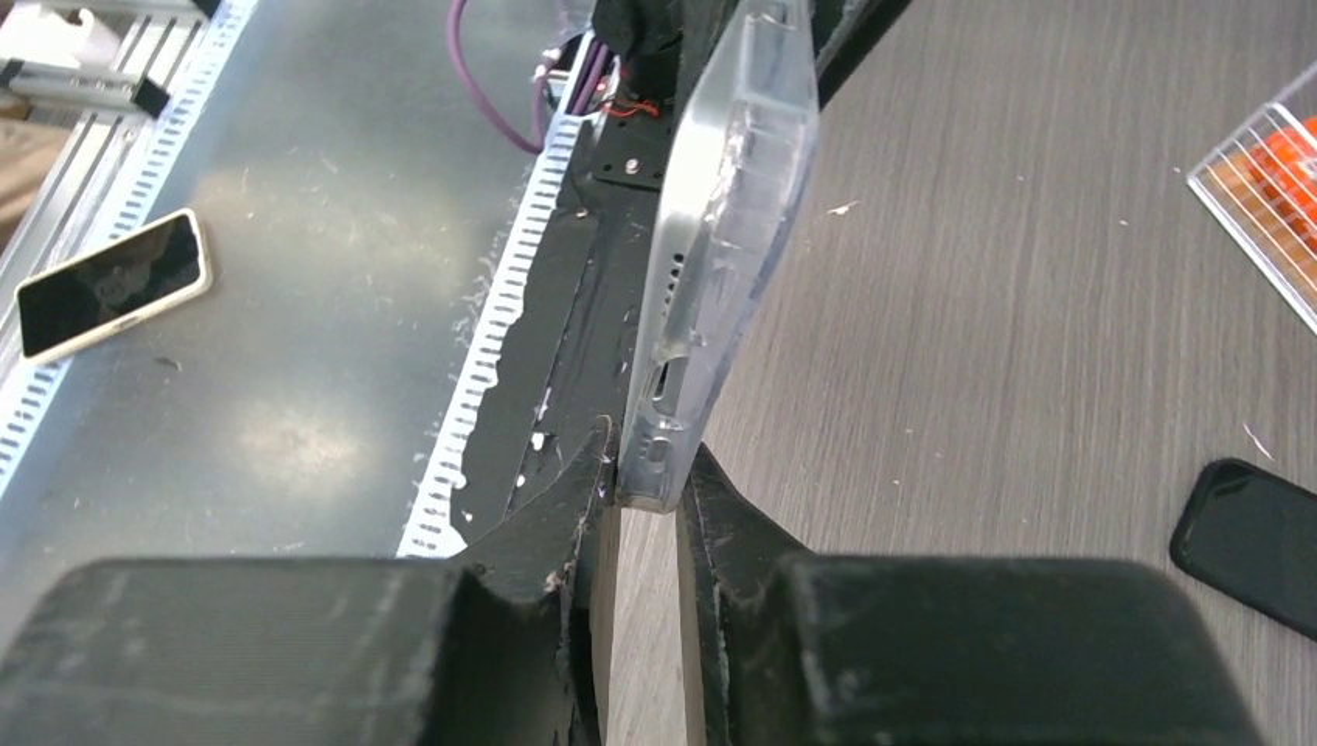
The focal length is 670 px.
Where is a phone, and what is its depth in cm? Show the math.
Location: (129, 280)
Opposite edges: (22, 329), (204, 245)
Span in the image = sqrt((204 - 22)^2 + (329 - 245)^2) = 200 px
Physical span: about 16.6 cm
Distance = focal length * physical span / span in the image = 670 * 16.6 / 200 = 55.6 cm
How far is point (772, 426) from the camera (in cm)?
45.1
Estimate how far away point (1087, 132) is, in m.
0.478
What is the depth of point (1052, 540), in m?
0.406
